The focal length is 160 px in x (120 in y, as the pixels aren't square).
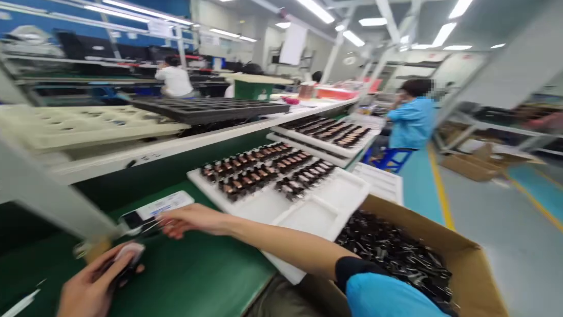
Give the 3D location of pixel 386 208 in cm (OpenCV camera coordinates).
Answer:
(40.8, 25.4, 72.1)

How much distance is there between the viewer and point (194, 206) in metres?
0.336

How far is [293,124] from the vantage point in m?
0.908

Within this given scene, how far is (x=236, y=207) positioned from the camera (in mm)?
434

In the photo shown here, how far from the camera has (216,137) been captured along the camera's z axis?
44.9 centimetres

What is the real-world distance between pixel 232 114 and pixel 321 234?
1.489ft

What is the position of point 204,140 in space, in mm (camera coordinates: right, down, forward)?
(-216, -70, 422)

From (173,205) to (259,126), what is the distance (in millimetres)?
405

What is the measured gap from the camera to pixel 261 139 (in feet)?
4.056

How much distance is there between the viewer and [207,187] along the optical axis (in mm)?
476

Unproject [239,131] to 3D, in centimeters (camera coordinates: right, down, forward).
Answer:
(-14.2, -11.9, 50.6)

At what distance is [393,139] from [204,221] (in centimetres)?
211.8

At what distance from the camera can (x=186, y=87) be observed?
2176 mm

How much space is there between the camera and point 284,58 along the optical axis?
1071 millimetres

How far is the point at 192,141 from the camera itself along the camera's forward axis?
0.395m

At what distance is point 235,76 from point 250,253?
87.6 cm
